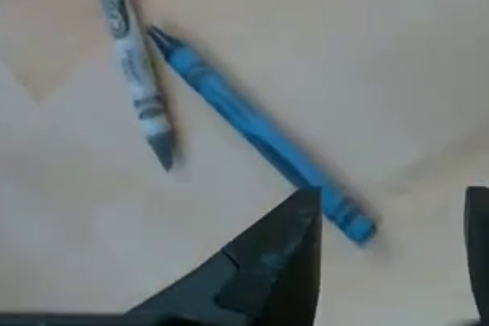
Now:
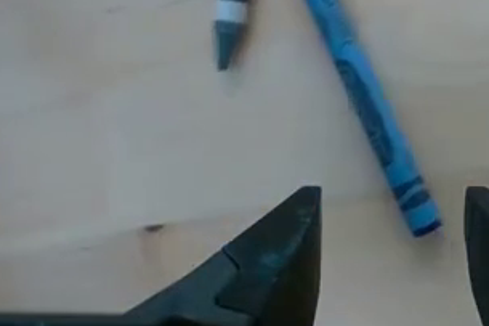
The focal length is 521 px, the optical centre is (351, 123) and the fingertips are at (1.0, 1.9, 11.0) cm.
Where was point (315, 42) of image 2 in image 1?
[224, 126]
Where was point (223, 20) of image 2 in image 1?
[152, 134]
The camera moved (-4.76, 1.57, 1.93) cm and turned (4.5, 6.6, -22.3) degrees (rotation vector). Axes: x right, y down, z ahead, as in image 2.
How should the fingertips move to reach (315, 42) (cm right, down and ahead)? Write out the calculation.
Match in image 1: (224, 126)
Lens distortion: small
Without the rotation = (224, 126) rotated by (-4.5, -6.6, 22.3) degrees = (161, 105)
Parallax in x = 161 - 315 = -154 px
Pixels from centre = 161 - 351 = -190 px
Depth = (focal length * move right - pixels from centre * move ahead) / parallax = (521 * (-4.76) - (-190) * 1.93) / (-154) = (-2479.96 - (-366.7)) / (-154) = -2113.26 / (-154) = 13.7 cm
Right of the camera = (x - centre x) * depth / focal length = (315 - 351) * 13.7 / 521 = -0.9 cm
Down from the camera = (y - centre y) * depth / focal length = (42 - 123) * 13.7 / 521 = -2.1 cm
Offset = (right, down, depth) - fingertips = (-0.9, -2.1, 13.7) - (1.0, 1.9, 11.0) = (-1.9, -4.0, 2.7) cm
Between the fingers? no
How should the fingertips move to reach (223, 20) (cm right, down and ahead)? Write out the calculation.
Match in image 1: (152, 134)
Lens distortion: small
Without the rotation = (152, 134) rotated by (-4.5, -6.6, 22.3) degrees = (85, 83)
Parallax in x = 85 - 223 = -138 px
Pixels from centre = 85 - 351 = -266 px
Depth = (focal length * move right - pixels from centre * move ahead) / parallax = (521 * (-4.76) - (-266) * 1.93) / (-138) = (-2479.96 - (-513.38)) / (-138) = -1966.58 / (-138) = 14.3 cm
Right of the camera = (x - centre x) * depth / focal length = (223 - 351) * 14.3 / 521 = -3.5 cm
Down from the camera = (y - centre y) * depth / focal length = (20 - 123) * 14.3 / 521 = -2.8 cm
Offset = (right, down, depth) - fingertips = (-3.5, -2.8, 14.3) - (1.0, 1.9, 11.0) = (-4.5, -4.7, 3.3) cm
Between the fingers? no
